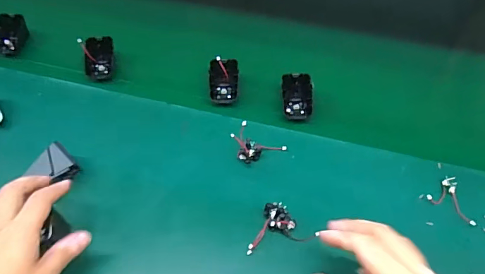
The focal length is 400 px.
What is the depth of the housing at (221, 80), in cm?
59.4
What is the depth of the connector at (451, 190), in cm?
50.9
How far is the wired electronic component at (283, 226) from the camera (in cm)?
48.0
